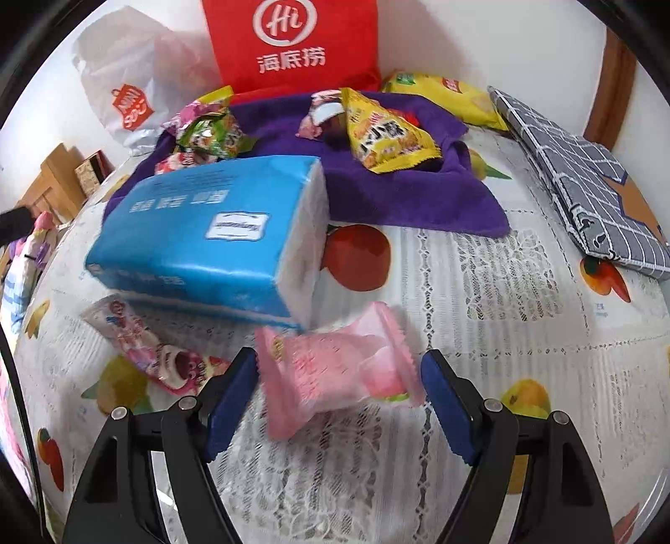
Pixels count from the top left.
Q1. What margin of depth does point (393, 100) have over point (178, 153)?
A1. Point (393, 100) is 3.9 cm farther back.

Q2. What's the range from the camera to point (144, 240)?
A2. Looks like 10.4 cm.

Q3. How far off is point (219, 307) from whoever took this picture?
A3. 12.0 cm from the camera.

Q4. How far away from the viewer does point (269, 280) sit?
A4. Roughly 9.0 cm.

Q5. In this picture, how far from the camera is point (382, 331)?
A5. I'd say 10.7 cm.

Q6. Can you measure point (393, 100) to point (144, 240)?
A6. Just about 30.5 cm.

